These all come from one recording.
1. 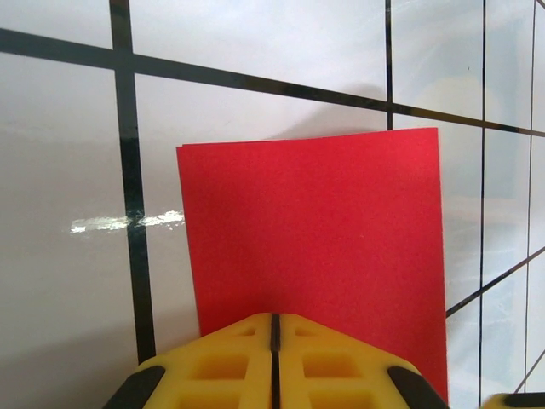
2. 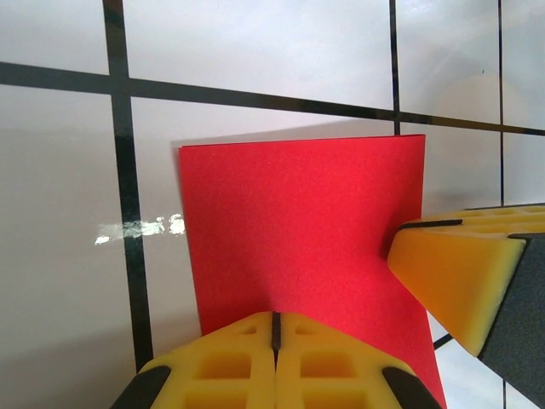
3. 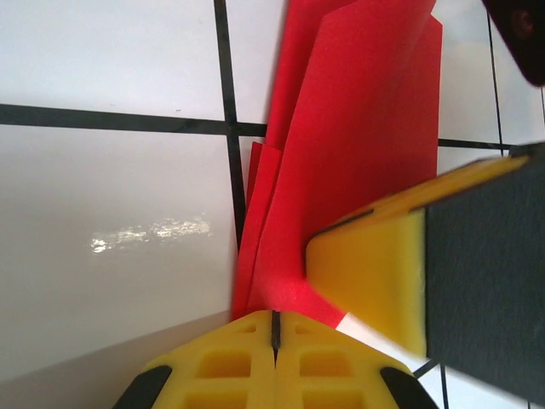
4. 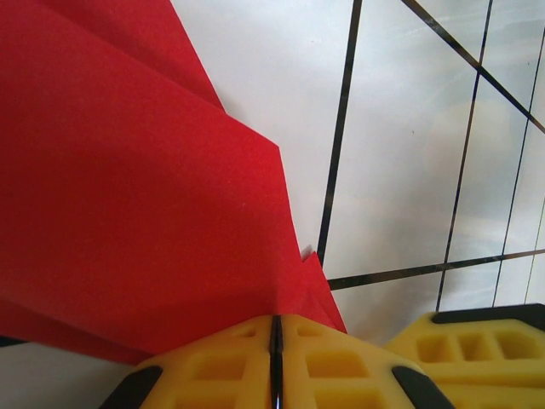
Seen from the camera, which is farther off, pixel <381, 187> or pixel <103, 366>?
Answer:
pixel <381, 187>
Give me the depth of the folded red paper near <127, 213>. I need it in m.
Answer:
0.064
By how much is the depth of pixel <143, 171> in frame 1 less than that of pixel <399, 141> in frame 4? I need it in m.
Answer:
0.053
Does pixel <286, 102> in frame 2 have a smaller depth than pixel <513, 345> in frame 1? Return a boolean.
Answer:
true
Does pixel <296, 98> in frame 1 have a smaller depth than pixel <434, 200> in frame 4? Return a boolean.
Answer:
true
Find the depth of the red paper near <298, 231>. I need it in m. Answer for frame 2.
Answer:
0.100
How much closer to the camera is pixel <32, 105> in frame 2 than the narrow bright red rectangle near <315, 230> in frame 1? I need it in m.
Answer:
0.040
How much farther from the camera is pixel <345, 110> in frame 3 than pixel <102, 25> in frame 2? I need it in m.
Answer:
0.049
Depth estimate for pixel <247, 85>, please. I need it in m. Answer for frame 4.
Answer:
0.079
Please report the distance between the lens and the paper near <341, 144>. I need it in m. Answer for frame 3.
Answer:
0.118
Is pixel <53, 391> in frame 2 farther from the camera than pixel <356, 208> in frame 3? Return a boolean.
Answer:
false
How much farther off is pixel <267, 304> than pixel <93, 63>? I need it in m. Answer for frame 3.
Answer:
0.023
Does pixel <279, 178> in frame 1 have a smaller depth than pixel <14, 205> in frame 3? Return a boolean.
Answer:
false
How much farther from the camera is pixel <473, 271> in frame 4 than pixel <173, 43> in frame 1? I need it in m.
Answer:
0.125
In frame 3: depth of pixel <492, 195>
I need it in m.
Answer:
0.070
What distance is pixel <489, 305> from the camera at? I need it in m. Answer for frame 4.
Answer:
0.234
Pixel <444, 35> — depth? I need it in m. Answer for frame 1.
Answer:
0.159
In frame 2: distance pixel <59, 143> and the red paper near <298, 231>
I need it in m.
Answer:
0.063
